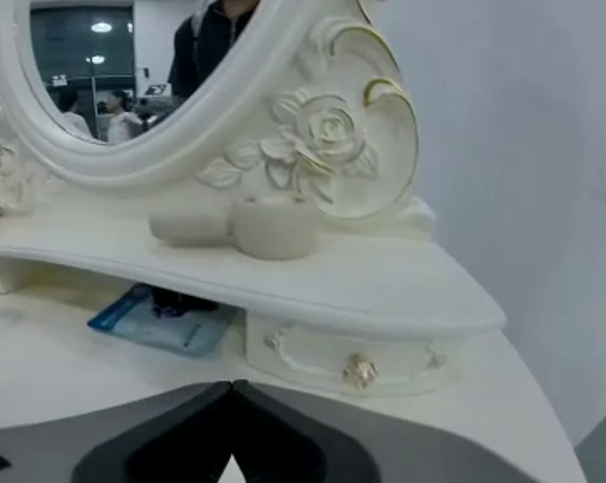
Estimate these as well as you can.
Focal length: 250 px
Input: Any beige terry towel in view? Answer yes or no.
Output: No
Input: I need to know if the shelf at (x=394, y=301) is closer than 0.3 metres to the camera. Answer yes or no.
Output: Yes
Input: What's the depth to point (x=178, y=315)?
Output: About 0.244 metres
